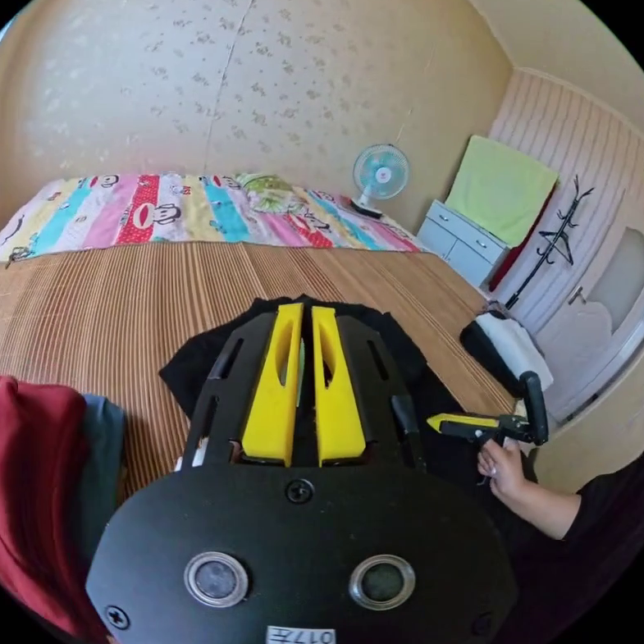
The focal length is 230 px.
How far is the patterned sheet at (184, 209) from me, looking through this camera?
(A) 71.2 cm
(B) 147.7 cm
(A) 71.2 cm
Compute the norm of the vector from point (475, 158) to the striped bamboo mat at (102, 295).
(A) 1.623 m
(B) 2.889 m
(B) 2.889 m
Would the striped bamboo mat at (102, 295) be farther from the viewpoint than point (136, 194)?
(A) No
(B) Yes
(A) No
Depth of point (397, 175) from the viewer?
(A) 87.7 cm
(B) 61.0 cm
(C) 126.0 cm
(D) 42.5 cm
(C) 126.0 cm
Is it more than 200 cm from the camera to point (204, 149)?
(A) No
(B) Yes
(A) No
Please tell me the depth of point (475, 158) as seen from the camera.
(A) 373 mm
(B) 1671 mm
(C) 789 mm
(B) 1671 mm
